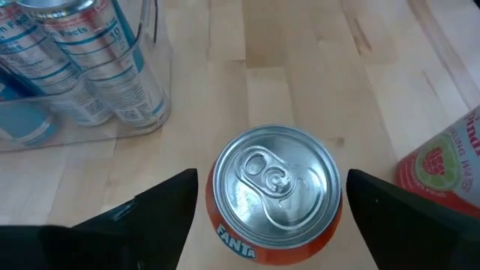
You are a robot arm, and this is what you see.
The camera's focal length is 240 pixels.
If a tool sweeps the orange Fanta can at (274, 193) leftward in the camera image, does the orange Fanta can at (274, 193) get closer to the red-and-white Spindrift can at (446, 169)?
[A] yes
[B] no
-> [B] no
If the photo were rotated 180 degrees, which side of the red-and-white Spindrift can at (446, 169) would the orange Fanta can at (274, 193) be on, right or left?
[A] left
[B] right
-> [B] right
